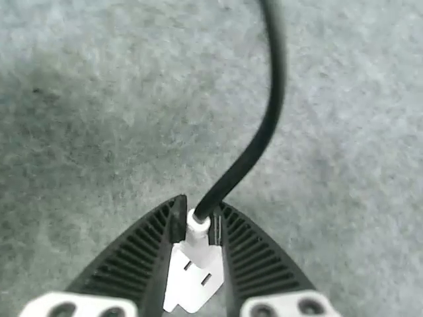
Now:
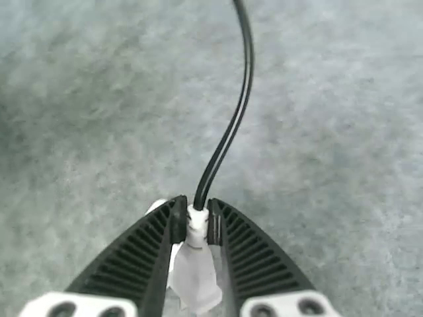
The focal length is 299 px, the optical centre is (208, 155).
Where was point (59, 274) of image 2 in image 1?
hidden
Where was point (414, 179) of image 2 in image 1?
out of view
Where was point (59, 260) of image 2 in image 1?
hidden
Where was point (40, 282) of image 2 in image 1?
hidden
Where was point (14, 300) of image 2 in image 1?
hidden
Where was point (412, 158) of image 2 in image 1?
out of view
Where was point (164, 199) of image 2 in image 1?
hidden
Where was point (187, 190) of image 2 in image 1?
hidden
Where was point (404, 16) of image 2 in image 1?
out of view
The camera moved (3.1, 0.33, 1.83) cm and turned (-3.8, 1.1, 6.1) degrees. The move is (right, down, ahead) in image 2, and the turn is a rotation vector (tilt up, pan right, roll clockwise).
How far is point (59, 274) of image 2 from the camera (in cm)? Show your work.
Same point in image 1: hidden, so can't triangulate
Depth by eye ≈ 15.6 cm
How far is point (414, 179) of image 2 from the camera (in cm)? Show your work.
Same point in image 1: out of view, so can't triangulate
Depth by eye ≈ 21.5 cm
